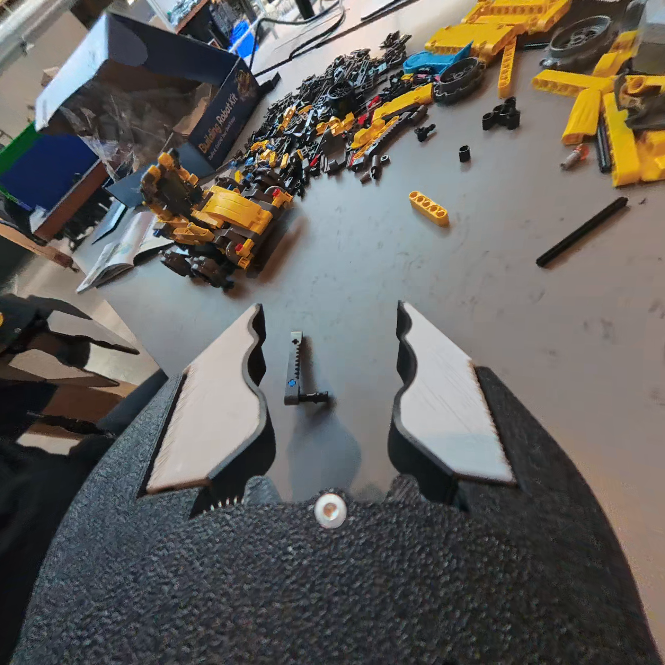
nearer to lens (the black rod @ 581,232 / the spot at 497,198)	the black rod @ 581,232
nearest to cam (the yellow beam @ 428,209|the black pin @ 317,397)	the black pin
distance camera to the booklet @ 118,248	47.6 centimetres
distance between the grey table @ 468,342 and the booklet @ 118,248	56.7 centimetres
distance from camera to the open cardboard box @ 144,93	50.5 centimetres
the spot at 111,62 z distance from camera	35.7 centimetres
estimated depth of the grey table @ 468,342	14.2 centimetres
